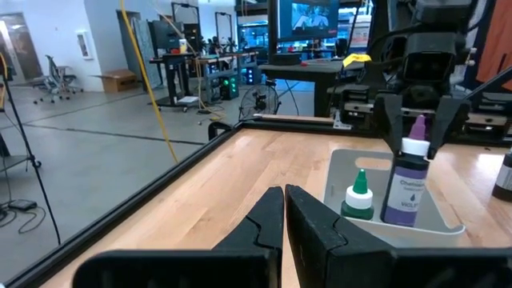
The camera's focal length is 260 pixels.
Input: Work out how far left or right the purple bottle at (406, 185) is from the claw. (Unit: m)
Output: Probably 0.140 m right.
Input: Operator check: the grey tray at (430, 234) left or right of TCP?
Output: From what I can see, right.
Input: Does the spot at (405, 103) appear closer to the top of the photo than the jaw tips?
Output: Yes.
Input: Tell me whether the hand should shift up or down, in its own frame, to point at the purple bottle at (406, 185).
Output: It's down.
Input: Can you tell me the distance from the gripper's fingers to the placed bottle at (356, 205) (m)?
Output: About 0.200 m from the placed bottle at (356, 205).
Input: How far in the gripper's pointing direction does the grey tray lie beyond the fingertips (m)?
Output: The grey tray is 0.099 m ahead.
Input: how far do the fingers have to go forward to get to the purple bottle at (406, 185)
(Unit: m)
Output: That'd be 0.137 m.
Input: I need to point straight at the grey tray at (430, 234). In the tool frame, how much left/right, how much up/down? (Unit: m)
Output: You'd move 0.149 m right and 0.103 m down.
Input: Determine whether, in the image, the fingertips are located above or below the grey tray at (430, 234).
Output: The fingertips appear above the grey tray at (430, 234) in the image.
